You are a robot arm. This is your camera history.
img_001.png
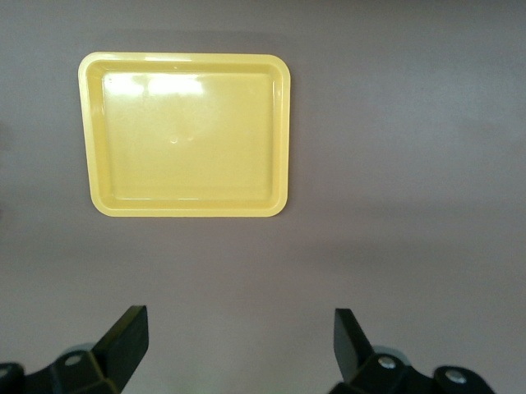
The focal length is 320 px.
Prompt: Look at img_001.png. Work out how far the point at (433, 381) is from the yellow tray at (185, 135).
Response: About 0.516 metres.

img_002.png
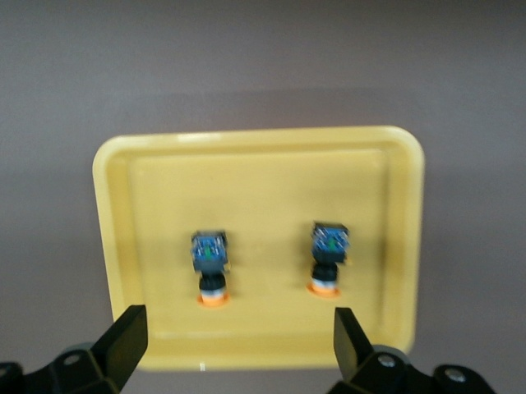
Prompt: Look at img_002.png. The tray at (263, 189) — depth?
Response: About 0.355 metres.

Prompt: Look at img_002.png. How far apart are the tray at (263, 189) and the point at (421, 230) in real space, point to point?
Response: About 0.186 metres.

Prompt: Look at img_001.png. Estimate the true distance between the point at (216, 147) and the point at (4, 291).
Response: About 0.489 metres.

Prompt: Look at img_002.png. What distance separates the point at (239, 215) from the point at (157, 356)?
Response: About 0.192 metres.

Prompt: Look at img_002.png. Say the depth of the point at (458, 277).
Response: About 0.369 metres.

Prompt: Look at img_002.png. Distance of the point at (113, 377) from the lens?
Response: About 0.115 metres.

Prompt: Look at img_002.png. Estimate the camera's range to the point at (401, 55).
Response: About 0.326 metres.

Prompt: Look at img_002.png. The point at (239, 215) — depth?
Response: About 0.360 metres.

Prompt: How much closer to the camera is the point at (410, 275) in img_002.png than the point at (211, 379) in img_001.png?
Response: 0.308 metres.

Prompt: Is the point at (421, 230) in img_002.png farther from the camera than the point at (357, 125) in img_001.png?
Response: Nope.

